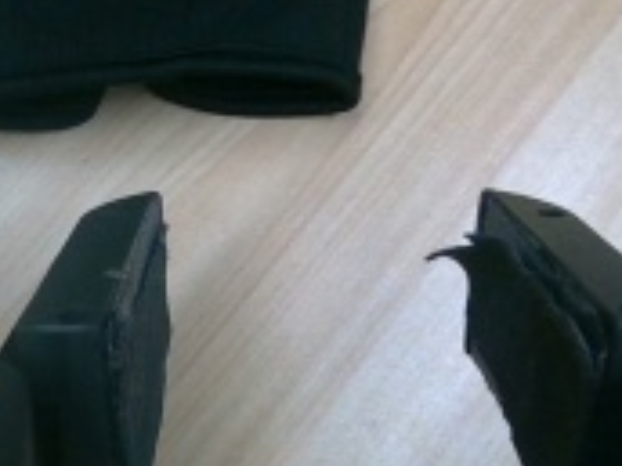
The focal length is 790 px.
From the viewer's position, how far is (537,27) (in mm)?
188

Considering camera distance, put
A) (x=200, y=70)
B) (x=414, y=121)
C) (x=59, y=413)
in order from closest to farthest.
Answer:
1. (x=59, y=413)
2. (x=200, y=70)
3. (x=414, y=121)

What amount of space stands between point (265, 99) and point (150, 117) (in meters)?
0.03

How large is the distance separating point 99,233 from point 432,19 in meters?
0.11

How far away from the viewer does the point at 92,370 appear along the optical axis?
0.08 m

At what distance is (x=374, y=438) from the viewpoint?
0.16 metres

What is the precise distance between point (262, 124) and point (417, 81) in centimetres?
3.7

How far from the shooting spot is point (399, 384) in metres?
0.16

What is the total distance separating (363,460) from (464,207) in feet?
0.19

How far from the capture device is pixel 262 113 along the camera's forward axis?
16.6cm

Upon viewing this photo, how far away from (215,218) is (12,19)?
0.06 metres

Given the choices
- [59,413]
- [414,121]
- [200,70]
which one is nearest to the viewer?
[59,413]

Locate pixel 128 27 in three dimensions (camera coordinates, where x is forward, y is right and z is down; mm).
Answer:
(152, -36, -40)

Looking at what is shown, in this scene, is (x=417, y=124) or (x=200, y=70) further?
(x=417, y=124)

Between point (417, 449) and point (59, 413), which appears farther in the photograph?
point (417, 449)

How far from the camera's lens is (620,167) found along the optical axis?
18.5cm

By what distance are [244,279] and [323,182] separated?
27 mm

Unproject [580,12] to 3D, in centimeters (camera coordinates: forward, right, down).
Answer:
(19.1, 6.3, -5.2)

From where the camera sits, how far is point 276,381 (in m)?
0.16

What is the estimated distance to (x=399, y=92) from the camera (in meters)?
0.18

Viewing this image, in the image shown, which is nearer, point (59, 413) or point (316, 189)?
point (59, 413)

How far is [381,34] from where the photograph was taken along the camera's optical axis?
0.587ft

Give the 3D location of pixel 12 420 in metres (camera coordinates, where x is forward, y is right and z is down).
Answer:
(0.068, -0.027, 0.017)
